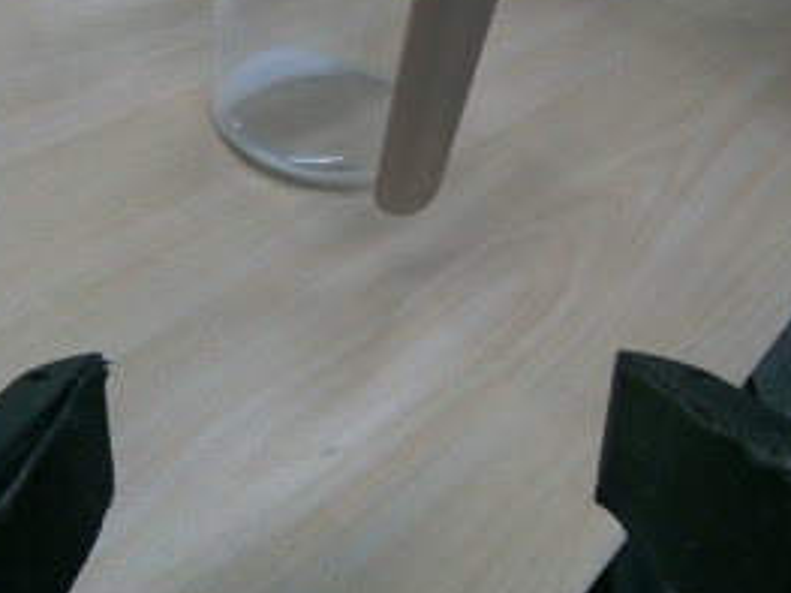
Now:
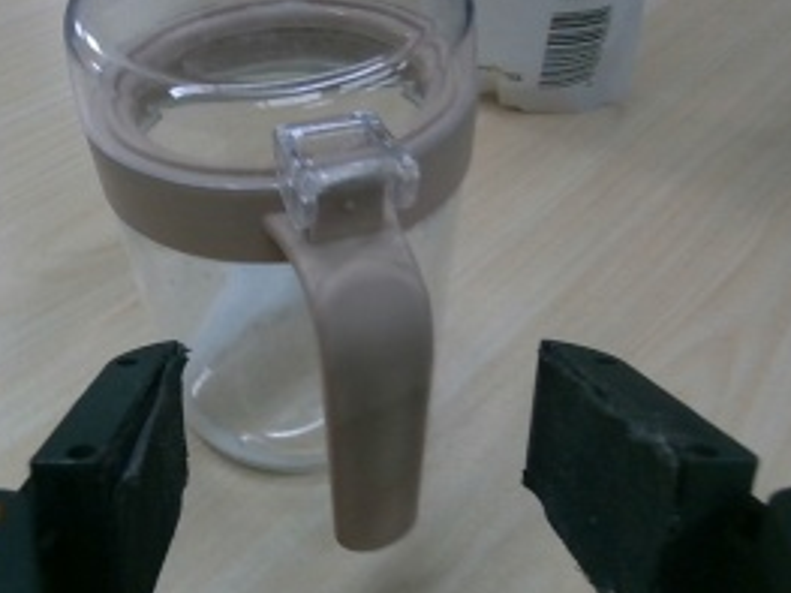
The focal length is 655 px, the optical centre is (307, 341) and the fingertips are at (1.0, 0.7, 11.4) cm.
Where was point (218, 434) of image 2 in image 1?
[255, 149]
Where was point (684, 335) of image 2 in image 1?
[644, 142]
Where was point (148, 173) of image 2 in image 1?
out of view
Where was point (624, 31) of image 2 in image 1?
out of view
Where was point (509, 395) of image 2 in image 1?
[501, 162]
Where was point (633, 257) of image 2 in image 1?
[608, 86]
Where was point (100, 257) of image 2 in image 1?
[140, 14]
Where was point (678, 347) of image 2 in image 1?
[639, 149]
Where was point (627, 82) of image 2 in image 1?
out of view
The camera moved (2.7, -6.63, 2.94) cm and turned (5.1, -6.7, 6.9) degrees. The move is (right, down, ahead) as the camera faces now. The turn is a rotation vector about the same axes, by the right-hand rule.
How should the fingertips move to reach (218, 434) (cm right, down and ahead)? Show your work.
Match in image 1: (255, 149)
Lens distortion: small
Corrected for the turn = (255, 149) rotated by (-5.1, 6.7, -6.9) degrees = (313, 214)
Disparity in y = 214 - 434 = -220 px
Pixels from centre = 214 - 341 = -127 px
Depth = (focal length * move down - pixels from centre * move ahead) / disparity = (655 * (-6.63) - (-127) * 2.94) / (-220) = (-4342.65 - (-373.38)) / (-220) = -3969.27 / (-220) = 18.0 cm
Right of the camera = (x - centre x) * depth / focal length = (218 - 307) * 18.0 / 655 = -2.4 cm
Down from the camera = (y - centre y) * depth / focal length = (434 - 341) * 18.0 / 655 = 2.6 cm
From the fingertips = (right, down, depth) - fingertips = (-2.4, 2.6, 18.0) - (1.0, 0.7, 11.4) = (-3.4, 1.9, 6.6) cm
Would closing now pinch that exact spot? no
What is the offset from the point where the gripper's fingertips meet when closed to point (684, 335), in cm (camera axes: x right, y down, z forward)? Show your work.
Match in image 1: (644, 142)
Lens distortion: small
Corrected for the turn = (644, 142) rotated by (-5.1, 6.7, -6.9) degrees = (712, 148)
Disparity in y = 148 - 335 = -187 px
Pixels from centre = 148 - 341 = -193 px
Depth = (focal length * move down - pixels from centre * move ahead) / disparity = (655 * (-6.63) - (-193) * 2.94) / (-187) = (-4342.65 - (-567.42)) / (-187) = -3775.23 / (-187) = 20.2 cm
Right of the camera = (x - centre x) * depth / focal length = (684 - 307) * 20.2 / 655 = 11.6 cm
Down from the camera = (y - centre y) * depth / focal length = (335 - 341) * 20.2 / 655 = -0.2 cm
From the fingertips = (right, down, depth) - fingertips = (11.6, -0.2, 20.2) - (1.0, 0.7, 11.4) = (10.6, -0.9, 8.8) cm
Would closing now pinch that exact spot? no
